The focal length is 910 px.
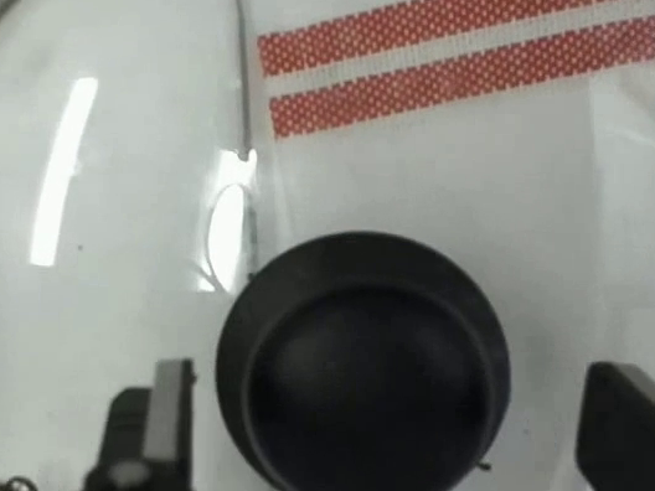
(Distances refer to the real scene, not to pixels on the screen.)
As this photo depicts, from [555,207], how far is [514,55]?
0.121 feet

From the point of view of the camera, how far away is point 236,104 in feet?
0.724

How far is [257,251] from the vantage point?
0.223 m

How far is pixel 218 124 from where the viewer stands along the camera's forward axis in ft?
0.725

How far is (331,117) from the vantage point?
0.222 metres

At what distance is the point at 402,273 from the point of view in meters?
0.178

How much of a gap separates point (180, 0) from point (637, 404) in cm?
13.7

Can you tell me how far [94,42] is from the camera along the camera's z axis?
219 millimetres

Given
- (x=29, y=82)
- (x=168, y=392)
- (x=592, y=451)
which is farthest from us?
(x=29, y=82)

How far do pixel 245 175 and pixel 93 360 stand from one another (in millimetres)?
60

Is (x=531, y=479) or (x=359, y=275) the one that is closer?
(x=359, y=275)

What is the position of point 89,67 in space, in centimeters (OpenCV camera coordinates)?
(-5.8, -4.3, 21.9)

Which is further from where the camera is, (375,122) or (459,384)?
(375,122)

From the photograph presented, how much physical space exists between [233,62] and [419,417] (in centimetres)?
9.8

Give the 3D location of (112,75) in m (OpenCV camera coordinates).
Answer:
(-0.052, -0.041, 0.219)

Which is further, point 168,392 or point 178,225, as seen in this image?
point 178,225

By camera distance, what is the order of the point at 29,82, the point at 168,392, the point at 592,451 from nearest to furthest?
the point at 168,392
the point at 592,451
the point at 29,82

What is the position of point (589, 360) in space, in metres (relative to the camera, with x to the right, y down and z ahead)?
(0.062, 0.028, 0.227)

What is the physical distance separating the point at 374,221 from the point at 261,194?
2.8cm

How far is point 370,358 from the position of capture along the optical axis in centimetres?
17.4

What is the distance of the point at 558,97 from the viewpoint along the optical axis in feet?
0.731

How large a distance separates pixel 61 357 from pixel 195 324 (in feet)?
0.116

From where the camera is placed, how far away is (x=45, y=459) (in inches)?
8.80
